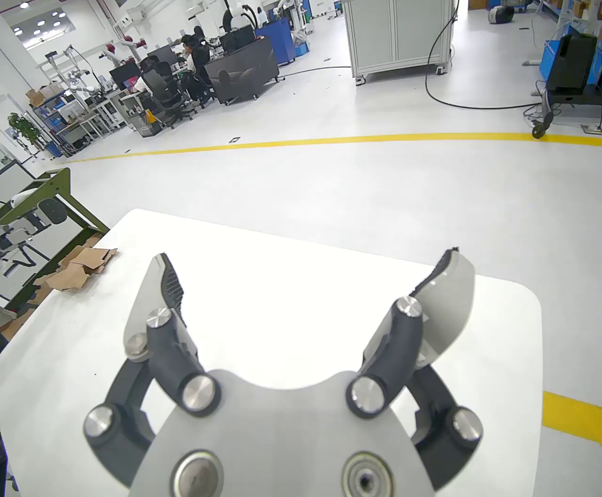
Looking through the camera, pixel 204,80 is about 120.0 inches away.
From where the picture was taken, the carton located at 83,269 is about 21.7 inches away.
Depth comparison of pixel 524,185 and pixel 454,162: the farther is pixel 454,162.
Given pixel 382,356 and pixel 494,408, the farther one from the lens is pixel 494,408.
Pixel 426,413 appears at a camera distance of 2.9 inches.
